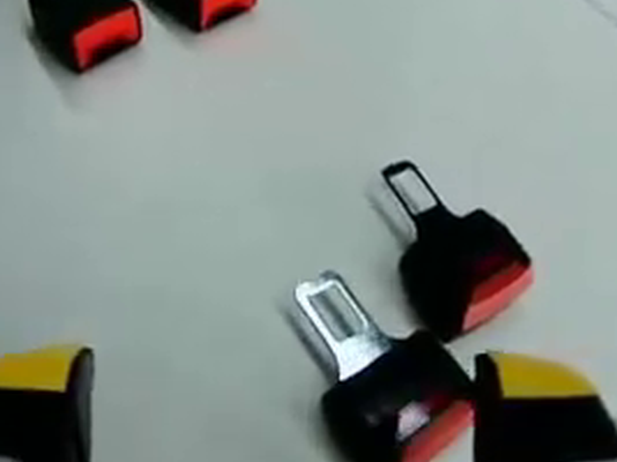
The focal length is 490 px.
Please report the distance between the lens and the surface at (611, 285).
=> approx. 237 mm
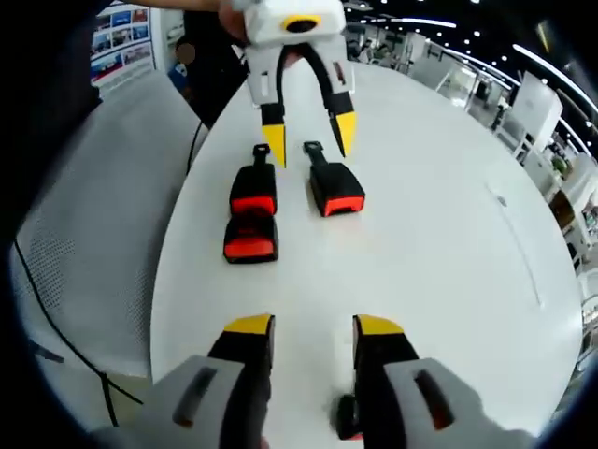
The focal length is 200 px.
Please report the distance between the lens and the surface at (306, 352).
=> approx. 142 mm
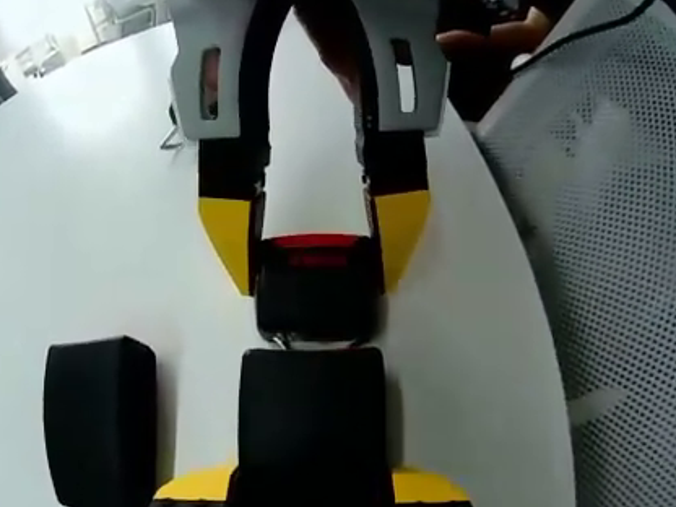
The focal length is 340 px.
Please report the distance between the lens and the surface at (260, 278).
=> approx. 137 mm
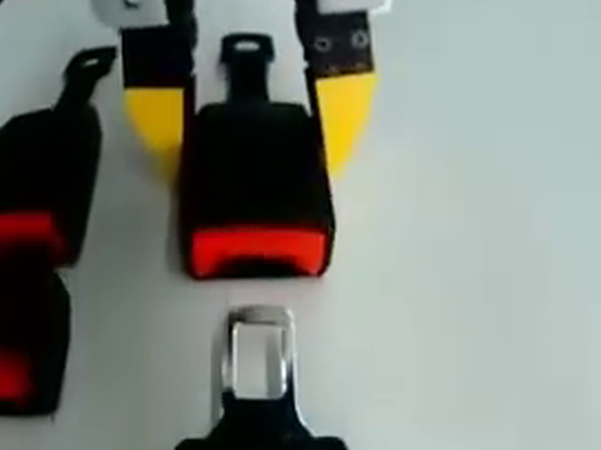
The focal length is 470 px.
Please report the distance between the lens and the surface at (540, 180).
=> approx. 217 mm
